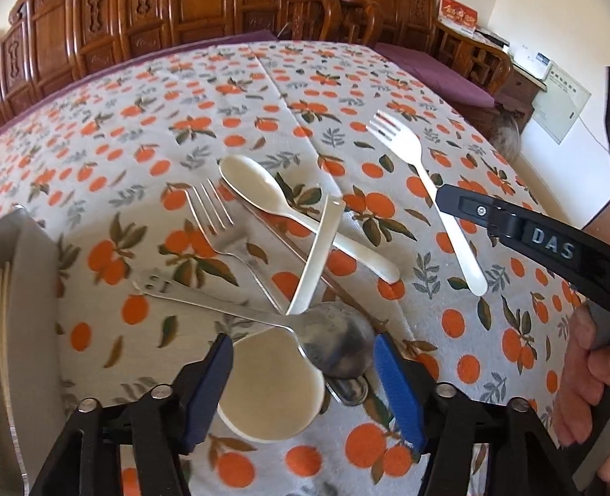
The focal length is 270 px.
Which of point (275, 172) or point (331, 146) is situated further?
point (331, 146)

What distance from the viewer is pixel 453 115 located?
36.3 centimetres

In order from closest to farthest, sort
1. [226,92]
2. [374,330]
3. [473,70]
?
[374,330] < [226,92] < [473,70]

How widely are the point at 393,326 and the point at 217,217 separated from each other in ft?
0.47

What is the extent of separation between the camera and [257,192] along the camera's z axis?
199 millimetres

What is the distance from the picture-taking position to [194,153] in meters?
0.23

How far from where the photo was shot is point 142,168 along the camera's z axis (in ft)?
0.72

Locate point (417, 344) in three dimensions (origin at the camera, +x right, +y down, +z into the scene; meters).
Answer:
(0.073, 0.061, 0.157)

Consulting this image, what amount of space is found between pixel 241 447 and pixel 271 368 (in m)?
0.05

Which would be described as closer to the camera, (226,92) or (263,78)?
(226,92)

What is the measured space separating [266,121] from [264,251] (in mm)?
168

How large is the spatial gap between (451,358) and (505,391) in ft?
0.20

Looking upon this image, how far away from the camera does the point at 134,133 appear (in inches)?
9.97

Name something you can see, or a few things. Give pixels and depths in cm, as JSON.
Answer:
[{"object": "steel spoon", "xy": [336, 343], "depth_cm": 13.8}, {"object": "orange-print desk", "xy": [460, 365], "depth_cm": 15.0}, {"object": "round cream plastic ladle", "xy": [271, 394], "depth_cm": 11.7}]

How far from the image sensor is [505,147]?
4.021 feet

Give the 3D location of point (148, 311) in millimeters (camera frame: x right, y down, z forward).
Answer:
(-100, 39, 150)

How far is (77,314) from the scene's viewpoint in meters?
0.14

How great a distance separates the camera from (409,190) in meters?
0.24
